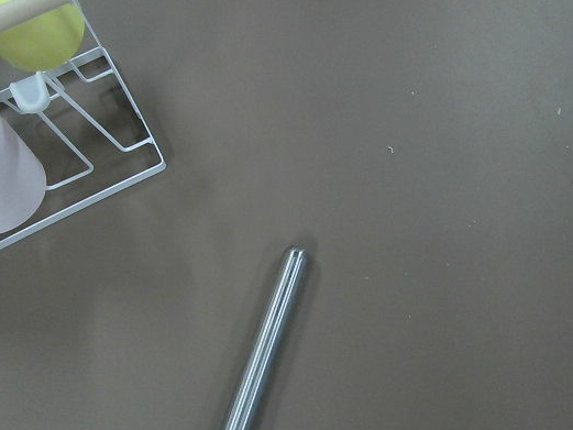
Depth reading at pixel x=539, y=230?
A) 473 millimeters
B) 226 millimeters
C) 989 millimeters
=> A
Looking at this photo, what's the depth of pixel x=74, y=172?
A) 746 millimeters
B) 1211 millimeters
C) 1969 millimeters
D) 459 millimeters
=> D
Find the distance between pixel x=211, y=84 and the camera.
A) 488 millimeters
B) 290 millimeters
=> A
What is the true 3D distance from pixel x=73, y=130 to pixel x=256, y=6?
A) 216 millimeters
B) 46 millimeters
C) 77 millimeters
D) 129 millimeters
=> A
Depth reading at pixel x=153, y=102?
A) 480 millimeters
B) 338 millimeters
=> A
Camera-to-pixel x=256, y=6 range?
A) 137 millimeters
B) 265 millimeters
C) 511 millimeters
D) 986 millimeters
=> C
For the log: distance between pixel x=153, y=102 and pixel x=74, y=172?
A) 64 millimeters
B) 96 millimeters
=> B
